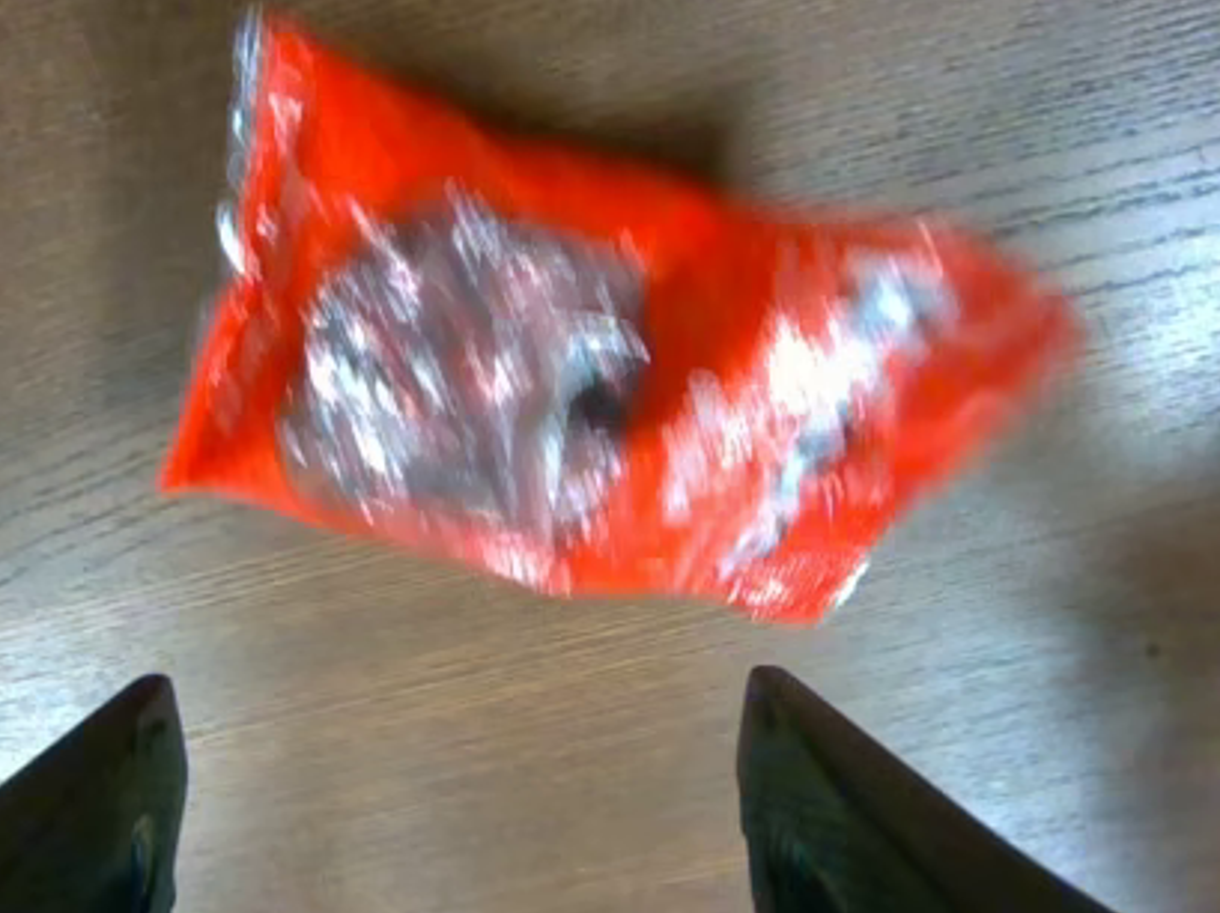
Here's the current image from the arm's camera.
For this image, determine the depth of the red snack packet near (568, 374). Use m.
0.20 m.
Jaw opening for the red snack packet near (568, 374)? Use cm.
10 cm.
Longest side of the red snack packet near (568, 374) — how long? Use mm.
155 mm.
